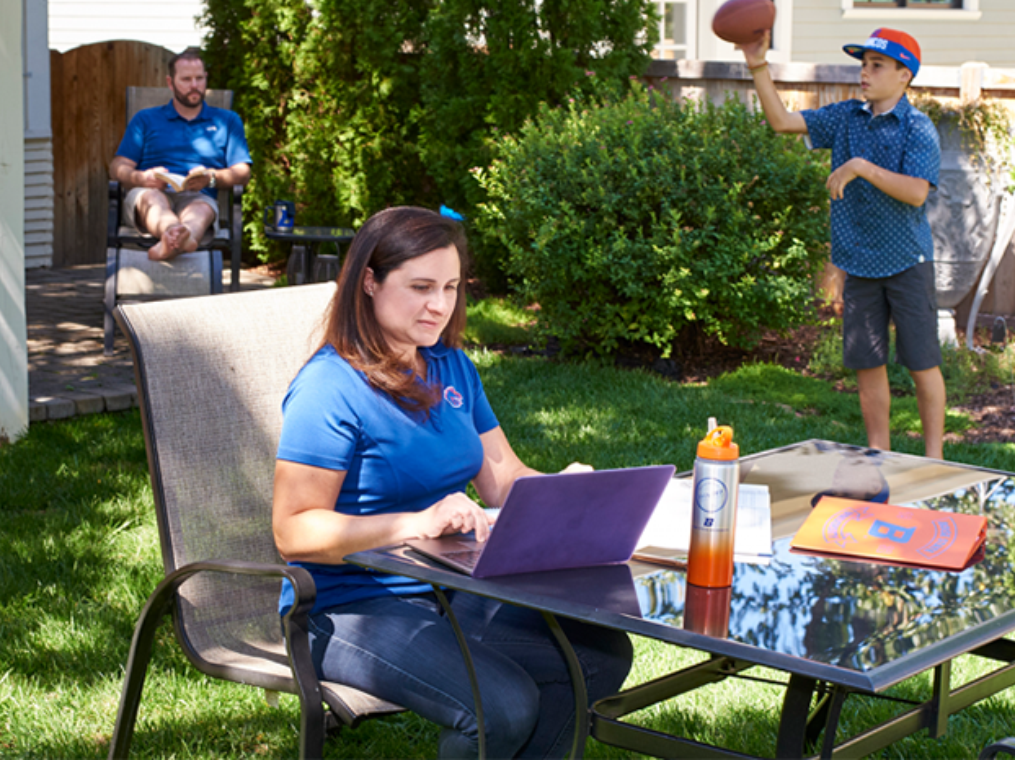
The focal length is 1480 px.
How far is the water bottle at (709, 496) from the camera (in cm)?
239.3
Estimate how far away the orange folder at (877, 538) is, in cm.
273.8
